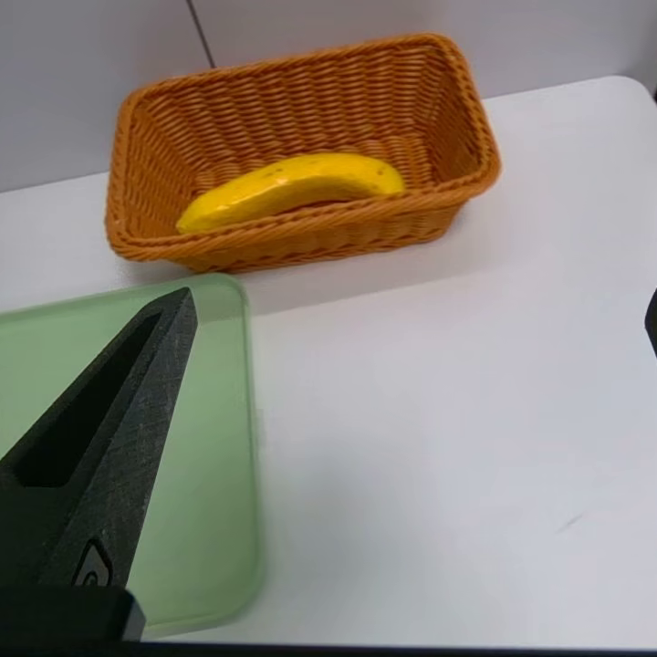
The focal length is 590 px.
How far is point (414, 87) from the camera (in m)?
0.53
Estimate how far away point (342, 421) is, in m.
0.43
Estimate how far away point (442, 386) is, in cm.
43.8
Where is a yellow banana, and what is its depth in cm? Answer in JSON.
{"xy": [291, 188], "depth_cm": 49.4}
